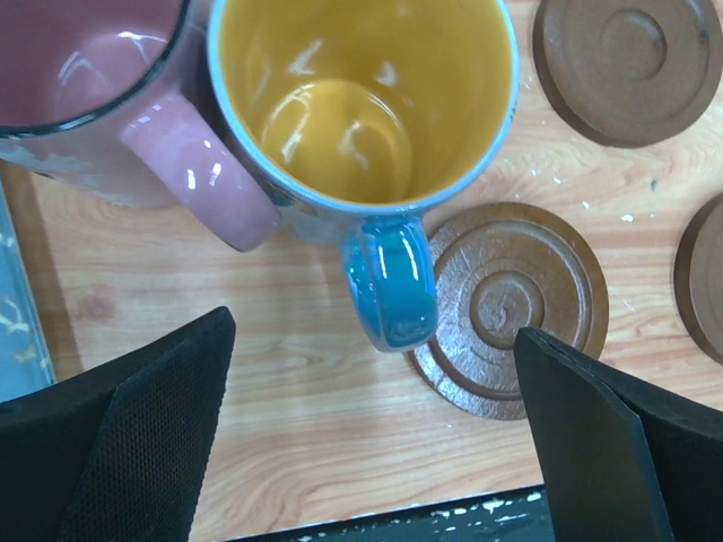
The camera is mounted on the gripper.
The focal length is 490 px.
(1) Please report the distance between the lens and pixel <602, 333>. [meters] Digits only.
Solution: 0.253
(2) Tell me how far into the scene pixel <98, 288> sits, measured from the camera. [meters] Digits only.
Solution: 0.225
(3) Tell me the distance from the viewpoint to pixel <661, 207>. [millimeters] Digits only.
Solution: 269
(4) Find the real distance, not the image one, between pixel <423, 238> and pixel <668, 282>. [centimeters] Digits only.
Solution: 20.7
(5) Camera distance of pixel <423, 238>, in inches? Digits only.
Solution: 5.2
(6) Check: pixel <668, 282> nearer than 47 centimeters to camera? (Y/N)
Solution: Y
